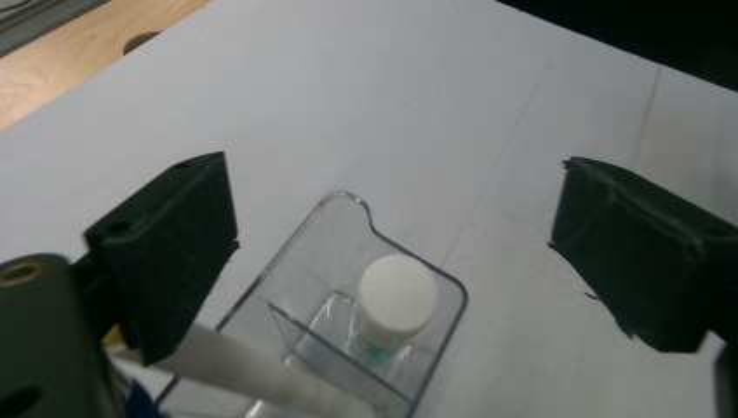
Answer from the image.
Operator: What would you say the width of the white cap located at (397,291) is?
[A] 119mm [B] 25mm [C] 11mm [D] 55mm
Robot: [B] 25mm
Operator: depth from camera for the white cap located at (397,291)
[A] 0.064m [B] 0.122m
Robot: [B] 0.122m
